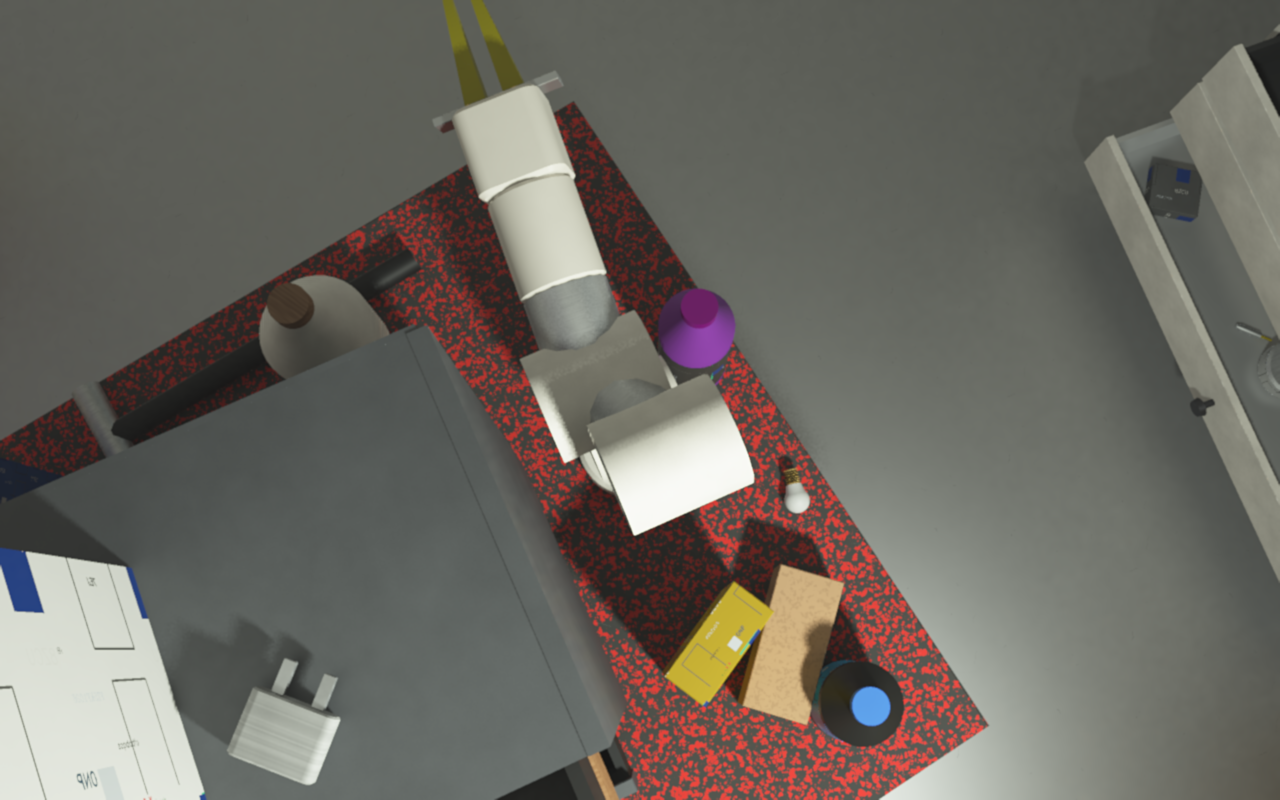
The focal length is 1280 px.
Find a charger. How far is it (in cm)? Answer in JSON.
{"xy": [286, 728], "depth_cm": 63.6}
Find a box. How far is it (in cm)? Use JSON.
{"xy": [717, 643], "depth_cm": 100.0}
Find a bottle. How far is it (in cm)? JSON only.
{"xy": [696, 335], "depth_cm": 104.8}
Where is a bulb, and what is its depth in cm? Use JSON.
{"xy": [795, 492], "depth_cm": 117.5}
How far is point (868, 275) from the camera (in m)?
2.032
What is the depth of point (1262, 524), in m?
1.807
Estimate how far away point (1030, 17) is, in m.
2.114
